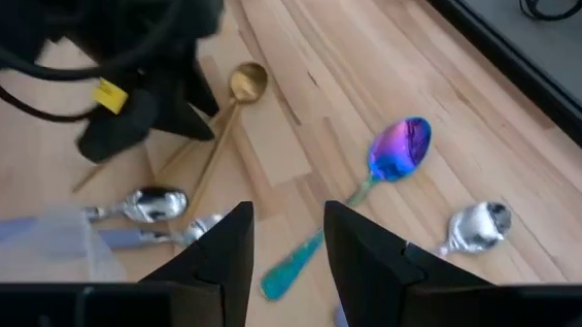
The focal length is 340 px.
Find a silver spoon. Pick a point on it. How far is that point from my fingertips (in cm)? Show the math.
Where the fingertips would meet: at (294, 213), depth ≈ 10.9 cm
Silver spoon: at (481, 224), depth ≈ 25.9 cm
Forward = object depth − fingertip depth = 25.9 − 10.9 = 15.0 cm
Right of the fingertips ≈ 16.1 cm
Down from the fingertips ≈ 3.5 cm
Total distance = √(forward² + right² + down²) = √(15.0² + 16.1² + 3.5²) = 22.3 cm
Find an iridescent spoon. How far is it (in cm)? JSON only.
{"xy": [399, 150], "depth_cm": 28.8}
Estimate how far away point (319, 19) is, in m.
0.413
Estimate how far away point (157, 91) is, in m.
0.224
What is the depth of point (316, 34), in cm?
39.9
